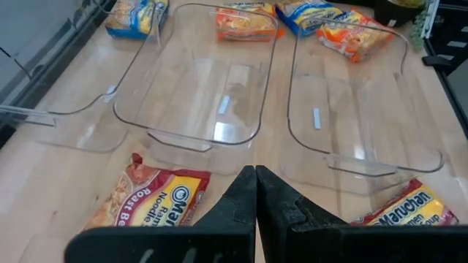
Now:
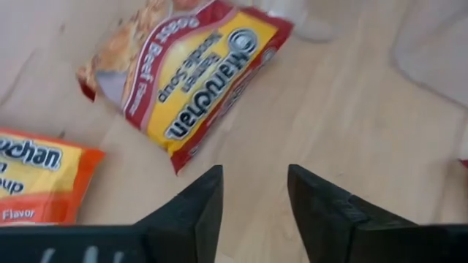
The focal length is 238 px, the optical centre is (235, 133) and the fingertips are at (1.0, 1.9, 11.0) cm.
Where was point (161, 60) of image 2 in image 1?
[129, 222]
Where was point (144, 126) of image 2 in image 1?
out of view
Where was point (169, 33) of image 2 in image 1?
[132, 203]
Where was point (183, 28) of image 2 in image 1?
[142, 197]
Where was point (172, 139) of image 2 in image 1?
out of view
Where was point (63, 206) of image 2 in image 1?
out of view
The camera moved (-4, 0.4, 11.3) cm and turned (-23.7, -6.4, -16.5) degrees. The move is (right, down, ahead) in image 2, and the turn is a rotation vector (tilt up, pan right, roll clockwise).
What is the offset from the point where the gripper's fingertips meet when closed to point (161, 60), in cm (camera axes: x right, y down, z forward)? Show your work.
In image 1: (129, 222)
Lens distortion: small
Without the rotation = (129, 222) rotated by (23.7, 6.4, 16.5) degrees = (157, 92)
Shift in y = 92 - 60 = 32 px
Pixels from centre = 92 - 133 = -41 px
Depth = (focal length * move down - pixels from centre * move ahead) / shift = (238 * 0.4 - (-41) * 11.3) / 32 = (95.2 - (-463.3)) / 32 = 558.5 / 32 = 17.5 cm
Right of the camera = (x - centre x) * depth / focal length = (161 - 235) * 17.5 / 238 = -5.4 cm
Down from the camera = (y - centre y) * depth / focal length = (60 - 133) * 17.5 / 238 = -5.4 cm
Offset = (right, down, depth) - fingertips = (-5.4, -5.4, 17.5) - (1.0, 1.9, 11.0) = (-6.4, -7.3, 6.5) cm
If I closed now, would that point be between the fingertips? no
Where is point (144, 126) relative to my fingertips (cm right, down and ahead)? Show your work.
In image 1: out of view, so can't triangulate
Depth by eye ≈ 16.6 cm
Right of the camera = (x - centre x) * depth / focal length = (144 - 235) * 16.6 / 238 = -6.3 cm
Down from the camera = (y - centre y) * depth / focal length = (126 - 133) * 16.6 / 238 = -0.5 cm
Offset = (right, down, depth) - fingertips = (-6.3, -0.5, 16.6) - (1.0, 1.9, 11.0) = (-7.3, -2.4, 5.6) cm
If I closed now, would that point be between the fingertips? no
